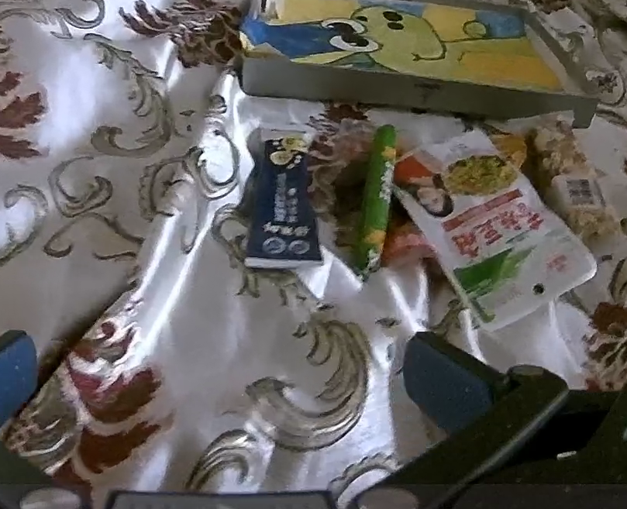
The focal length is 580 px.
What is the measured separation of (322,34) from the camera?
0.62 m

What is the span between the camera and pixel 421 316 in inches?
13.82

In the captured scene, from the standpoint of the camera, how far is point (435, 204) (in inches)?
15.87

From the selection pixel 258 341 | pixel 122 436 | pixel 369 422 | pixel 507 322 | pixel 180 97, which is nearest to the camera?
pixel 122 436

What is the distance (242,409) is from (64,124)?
10.52 inches

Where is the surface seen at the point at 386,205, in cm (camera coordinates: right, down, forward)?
(5.0, -3.3, 39.2)

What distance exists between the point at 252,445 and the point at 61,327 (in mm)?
111

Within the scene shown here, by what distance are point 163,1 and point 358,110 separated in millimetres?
282

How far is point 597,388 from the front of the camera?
12.66 inches

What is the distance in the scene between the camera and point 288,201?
384 millimetres

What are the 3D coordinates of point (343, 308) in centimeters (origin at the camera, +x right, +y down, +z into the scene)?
(1.8, 3.1, 32.9)

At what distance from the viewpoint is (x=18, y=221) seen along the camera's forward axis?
315 millimetres

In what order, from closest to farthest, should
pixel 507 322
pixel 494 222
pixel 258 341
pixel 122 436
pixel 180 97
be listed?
pixel 122 436 < pixel 258 341 < pixel 507 322 < pixel 494 222 < pixel 180 97

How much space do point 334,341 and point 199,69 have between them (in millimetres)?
322

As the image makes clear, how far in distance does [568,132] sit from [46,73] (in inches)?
16.60

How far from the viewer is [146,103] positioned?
0.44 metres

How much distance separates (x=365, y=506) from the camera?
0.06 meters

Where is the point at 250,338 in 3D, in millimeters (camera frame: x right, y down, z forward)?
(-33, 45, 306)

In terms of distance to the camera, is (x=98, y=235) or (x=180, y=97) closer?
(x=98, y=235)

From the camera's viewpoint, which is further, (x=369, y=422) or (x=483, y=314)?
(x=483, y=314)

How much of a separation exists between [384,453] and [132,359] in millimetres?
133

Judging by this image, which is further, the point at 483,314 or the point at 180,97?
the point at 180,97

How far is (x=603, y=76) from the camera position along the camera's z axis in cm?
60.8
